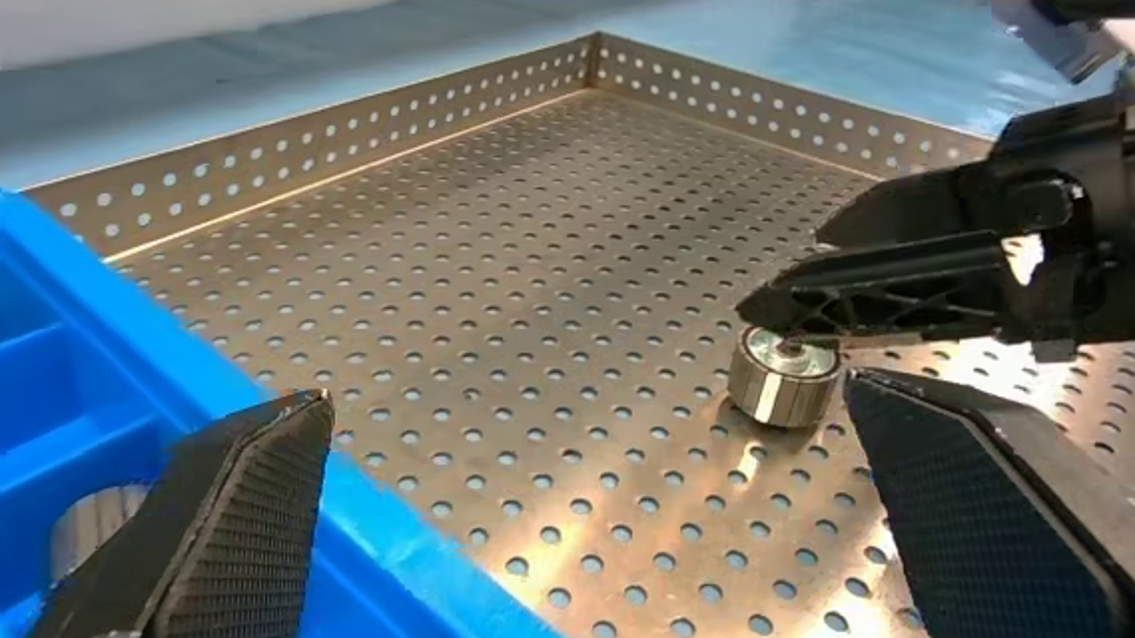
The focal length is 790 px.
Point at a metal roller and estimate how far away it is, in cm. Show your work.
Position in the image: (780, 381)
Edge pixels: (730, 365), (831, 396)
Span in pixels = sqrt((831 - 730)^2 + (396 - 365)^2) = 106 px
Real span ≈ 3.4 cm
Distance from the camera = focal length * real span / span in pixels = 790 * 3.4 / 106 = 25.3 cm
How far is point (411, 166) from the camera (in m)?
0.437
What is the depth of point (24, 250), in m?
0.237
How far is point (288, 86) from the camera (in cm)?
53.3
